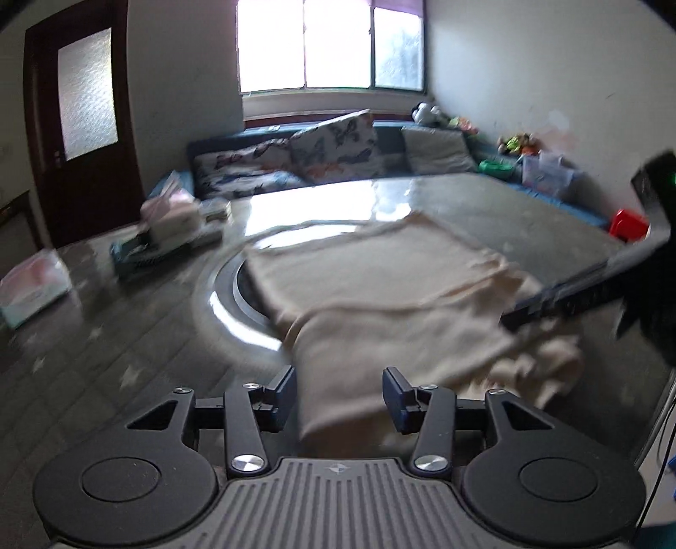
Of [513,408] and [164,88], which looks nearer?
[513,408]

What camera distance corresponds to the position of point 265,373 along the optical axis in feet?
0.764

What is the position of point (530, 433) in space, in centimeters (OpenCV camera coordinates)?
(4.7, 3.4, 6.2)

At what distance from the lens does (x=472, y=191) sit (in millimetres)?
660

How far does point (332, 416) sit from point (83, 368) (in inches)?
9.92

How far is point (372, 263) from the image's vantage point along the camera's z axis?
1.222 feet

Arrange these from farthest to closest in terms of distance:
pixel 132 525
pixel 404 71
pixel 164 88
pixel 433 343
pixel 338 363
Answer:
pixel 404 71, pixel 164 88, pixel 433 343, pixel 338 363, pixel 132 525

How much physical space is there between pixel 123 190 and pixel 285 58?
1.876m

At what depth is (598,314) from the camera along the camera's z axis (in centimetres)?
27.5

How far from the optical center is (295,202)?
1.896 feet

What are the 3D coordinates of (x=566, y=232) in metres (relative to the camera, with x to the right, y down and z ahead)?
(0.432, -0.123, 0.474)

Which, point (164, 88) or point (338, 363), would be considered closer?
point (338, 363)

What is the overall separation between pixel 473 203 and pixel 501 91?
98.31 inches

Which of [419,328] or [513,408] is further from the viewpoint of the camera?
[419,328]

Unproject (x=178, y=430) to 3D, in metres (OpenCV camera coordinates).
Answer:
(-0.041, 0.034, 0.067)

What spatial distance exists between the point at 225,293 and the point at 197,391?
0.454ft

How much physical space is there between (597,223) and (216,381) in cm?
213.7

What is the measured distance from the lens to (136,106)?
1.467 meters

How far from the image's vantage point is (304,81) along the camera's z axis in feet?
8.098

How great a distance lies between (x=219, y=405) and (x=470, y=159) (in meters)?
2.706

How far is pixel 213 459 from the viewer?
16.5 centimetres

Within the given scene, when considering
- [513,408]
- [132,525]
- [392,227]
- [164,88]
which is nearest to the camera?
[132,525]

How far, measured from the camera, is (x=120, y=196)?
1.830 metres
